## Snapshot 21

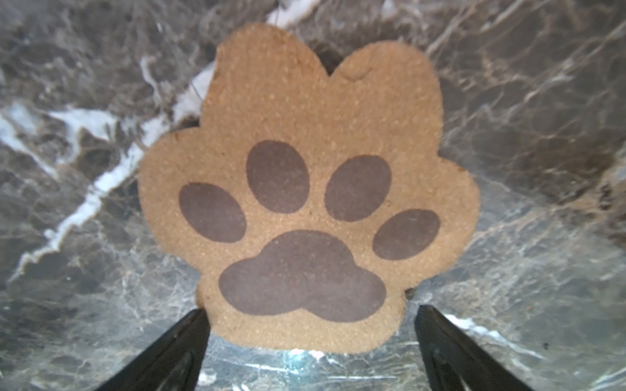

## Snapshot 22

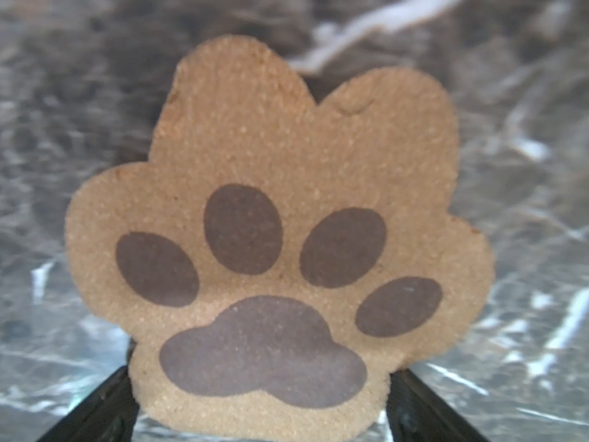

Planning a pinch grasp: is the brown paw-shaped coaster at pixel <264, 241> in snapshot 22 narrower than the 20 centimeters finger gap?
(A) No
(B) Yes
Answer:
B
